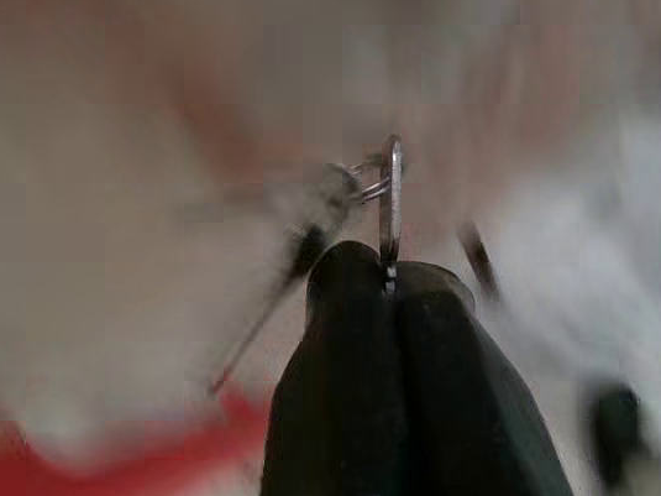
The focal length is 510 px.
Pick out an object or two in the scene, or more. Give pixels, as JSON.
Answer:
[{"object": "thin silver key ring", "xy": [391, 199]}]

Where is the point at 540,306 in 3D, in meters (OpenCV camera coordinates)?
(0.269, 0.074, 0.636)

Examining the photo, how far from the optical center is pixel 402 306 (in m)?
0.073

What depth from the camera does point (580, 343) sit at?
618mm

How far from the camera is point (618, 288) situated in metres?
0.614

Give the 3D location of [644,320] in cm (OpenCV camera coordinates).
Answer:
(38.3, 8.9, 60.0)

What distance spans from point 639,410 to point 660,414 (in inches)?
0.90

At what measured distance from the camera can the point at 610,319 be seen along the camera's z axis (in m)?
0.612

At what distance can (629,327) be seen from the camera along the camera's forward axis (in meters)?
0.605

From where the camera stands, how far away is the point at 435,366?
61mm

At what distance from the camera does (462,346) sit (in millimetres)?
64

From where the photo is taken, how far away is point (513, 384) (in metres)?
0.063
